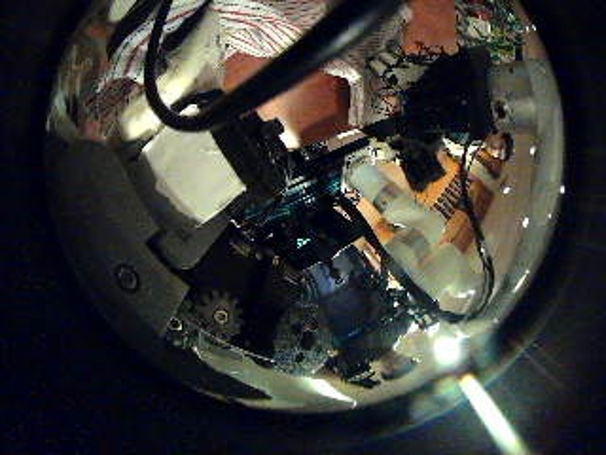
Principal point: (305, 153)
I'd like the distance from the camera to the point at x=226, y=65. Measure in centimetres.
From where the picture was taken, the point at x=226, y=65 is about 12.8cm away.

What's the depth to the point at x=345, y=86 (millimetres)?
The point at x=345, y=86 sits 223mm from the camera.

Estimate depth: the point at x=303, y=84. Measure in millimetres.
The point at x=303, y=84 is at a depth of 194mm.

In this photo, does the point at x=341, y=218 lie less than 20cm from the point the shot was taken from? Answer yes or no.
No.

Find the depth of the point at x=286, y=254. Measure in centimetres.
The distance between the lens and the point at x=286, y=254 is 39.9cm.

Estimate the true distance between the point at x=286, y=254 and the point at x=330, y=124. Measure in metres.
The estimated distance from the point at x=330, y=124 to the point at x=286, y=254 is 0.420m.

